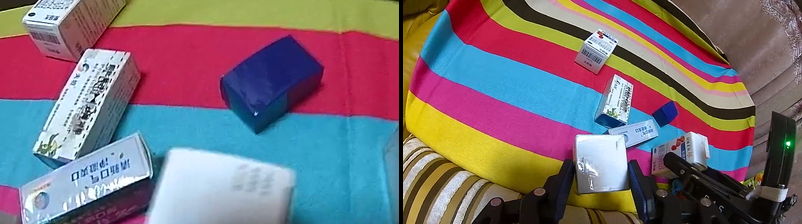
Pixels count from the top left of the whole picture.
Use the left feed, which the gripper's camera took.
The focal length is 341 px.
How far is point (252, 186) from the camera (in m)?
0.093
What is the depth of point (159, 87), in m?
0.199
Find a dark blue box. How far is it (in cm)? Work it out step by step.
Pixel: (271, 82)
Opposite edges: (251, 55), (292, 108)
Size in pixels = sqrt((292 - 251)^2 + (108 - 55)^2) = 67 px
True size: about 3.5 cm
Distance from the camera = focal length * true size / size in pixels = 341 * 3.5 / 67 = 17.8 cm
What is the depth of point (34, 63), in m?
0.221
